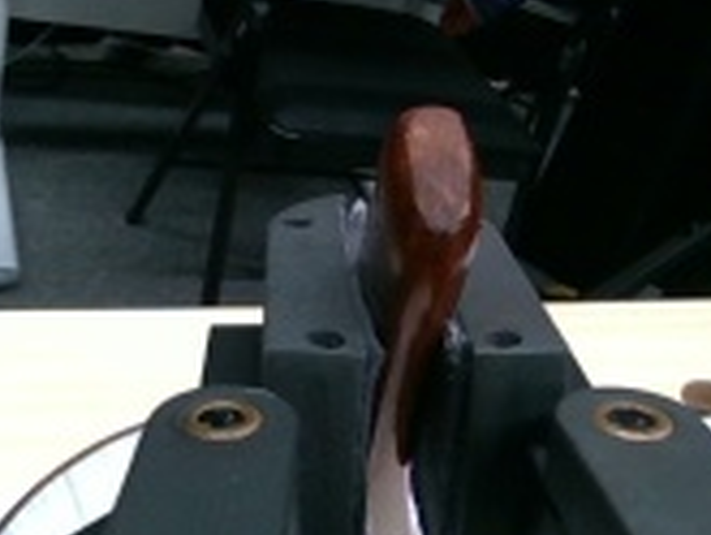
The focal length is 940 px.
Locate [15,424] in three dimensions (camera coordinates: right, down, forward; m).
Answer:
(-0.112, 0.052, 0.300)

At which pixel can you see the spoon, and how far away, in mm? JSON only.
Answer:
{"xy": [428, 226], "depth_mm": 85}

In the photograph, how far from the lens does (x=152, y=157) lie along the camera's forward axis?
5.731 feet

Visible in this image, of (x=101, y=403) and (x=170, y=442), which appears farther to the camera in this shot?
(x=101, y=403)

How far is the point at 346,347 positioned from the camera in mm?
84

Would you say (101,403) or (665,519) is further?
(101,403)

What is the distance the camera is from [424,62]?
49.19 inches

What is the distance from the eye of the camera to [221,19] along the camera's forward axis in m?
1.19

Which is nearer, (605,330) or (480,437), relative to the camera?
(480,437)

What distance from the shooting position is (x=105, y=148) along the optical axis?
1.72 m

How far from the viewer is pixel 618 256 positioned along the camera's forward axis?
1452 millimetres

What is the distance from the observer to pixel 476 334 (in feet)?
0.28

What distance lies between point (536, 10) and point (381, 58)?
592 millimetres

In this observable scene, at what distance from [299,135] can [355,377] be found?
0.99m

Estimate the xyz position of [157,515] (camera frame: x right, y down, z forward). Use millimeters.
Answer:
(-14, 17, 63)

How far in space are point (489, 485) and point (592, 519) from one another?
0.060 ft

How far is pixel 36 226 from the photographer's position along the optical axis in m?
1.47

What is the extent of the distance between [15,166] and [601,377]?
138.2 centimetres
